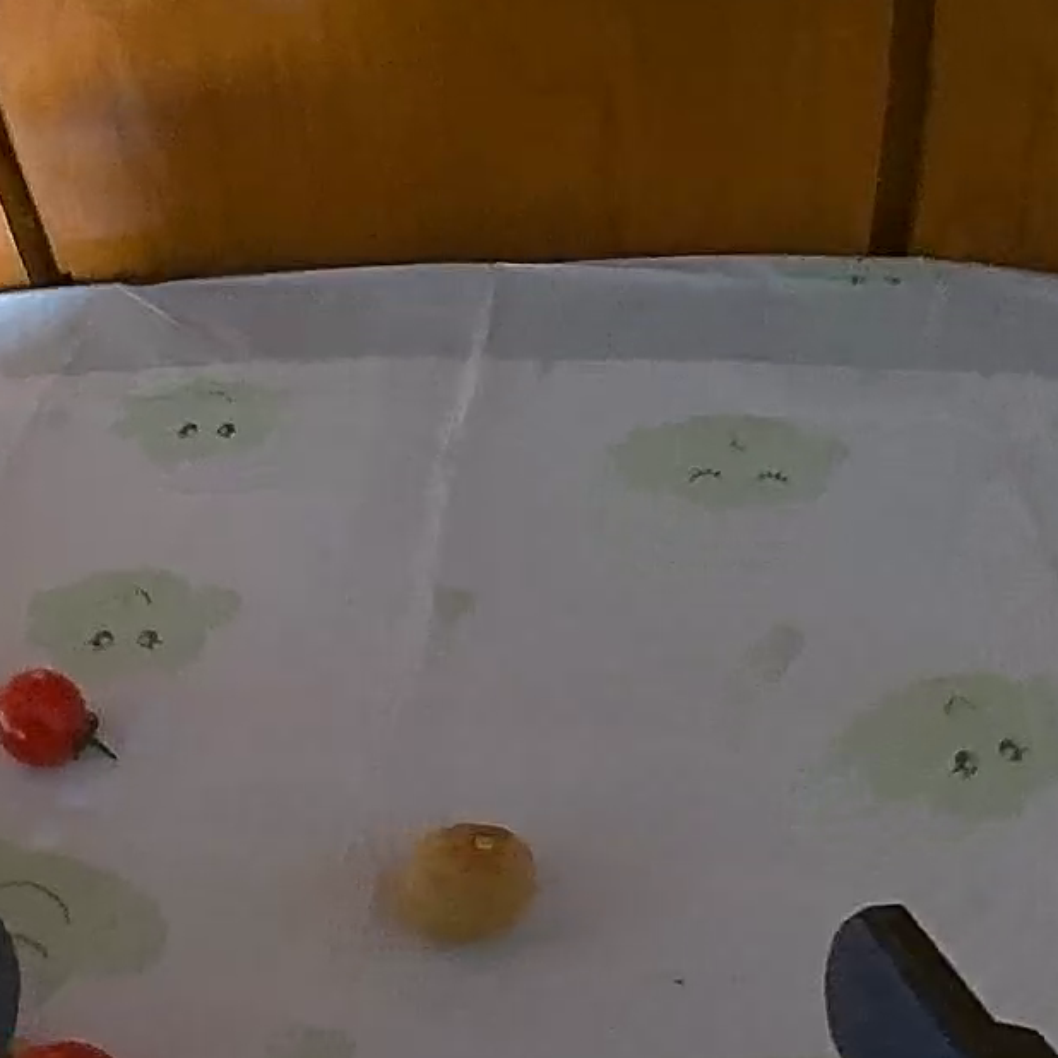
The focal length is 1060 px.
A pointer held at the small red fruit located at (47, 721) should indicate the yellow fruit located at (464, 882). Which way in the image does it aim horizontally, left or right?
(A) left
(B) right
B
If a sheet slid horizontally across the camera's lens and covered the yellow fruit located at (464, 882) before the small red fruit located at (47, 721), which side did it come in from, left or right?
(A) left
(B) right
B
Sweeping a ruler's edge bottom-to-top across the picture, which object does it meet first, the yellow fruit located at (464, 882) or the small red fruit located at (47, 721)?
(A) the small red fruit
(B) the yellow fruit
B
